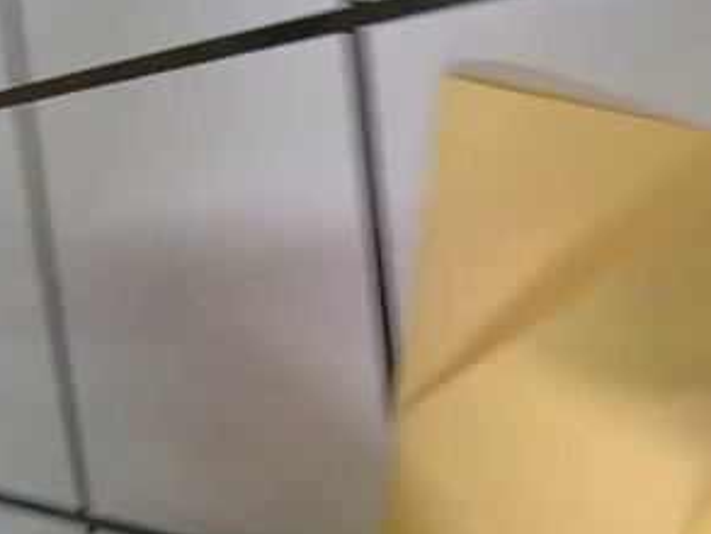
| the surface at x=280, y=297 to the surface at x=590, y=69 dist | 7.4 cm |
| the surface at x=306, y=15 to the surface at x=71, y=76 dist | 7.0 cm |
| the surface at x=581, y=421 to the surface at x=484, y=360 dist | 1.8 cm |
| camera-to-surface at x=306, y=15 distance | 16.3 cm |
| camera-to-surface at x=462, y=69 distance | 14.4 cm |
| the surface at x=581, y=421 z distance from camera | 13.9 cm |
